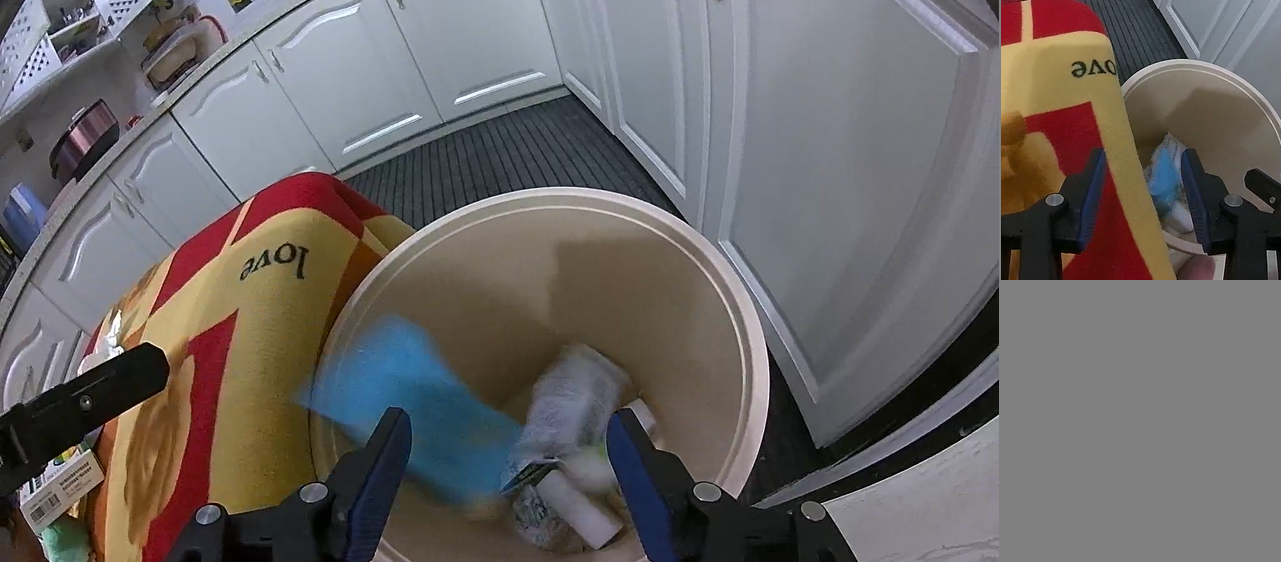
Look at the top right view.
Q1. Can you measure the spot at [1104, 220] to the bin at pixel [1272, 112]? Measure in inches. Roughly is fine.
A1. Approximately 12 inches.

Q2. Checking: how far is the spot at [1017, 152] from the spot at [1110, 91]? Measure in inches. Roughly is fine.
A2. The distance is about 4 inches.

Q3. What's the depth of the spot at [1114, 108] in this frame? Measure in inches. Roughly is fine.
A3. It's about 8 inches away.

